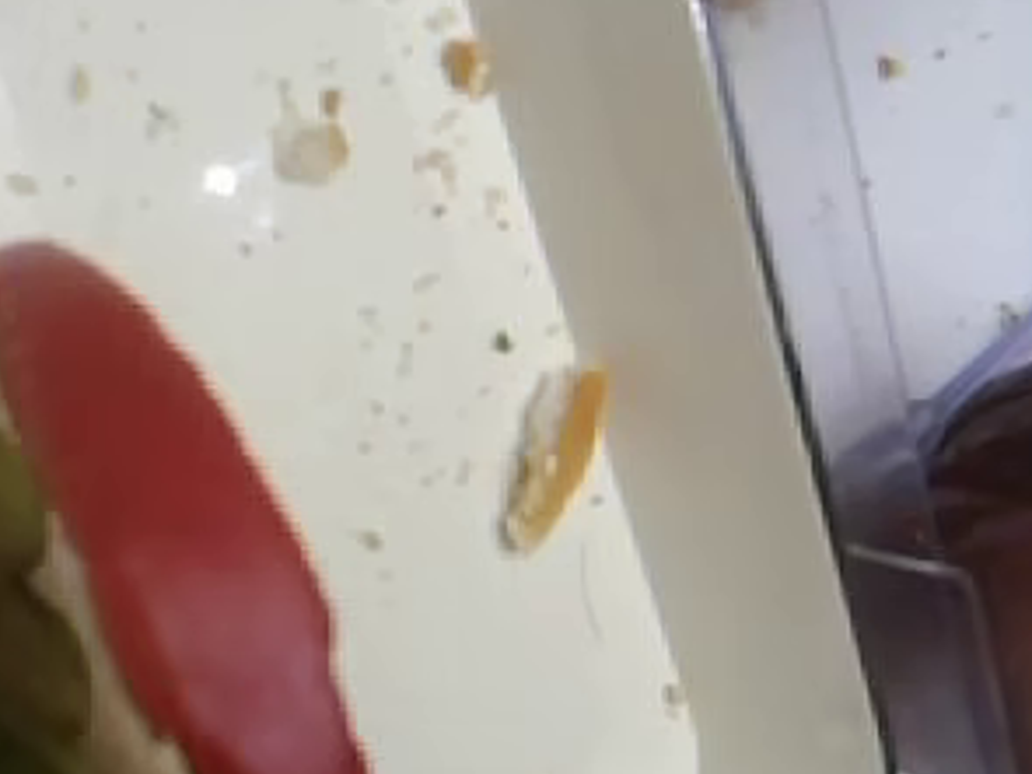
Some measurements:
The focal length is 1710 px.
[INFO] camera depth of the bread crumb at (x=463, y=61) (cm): 19
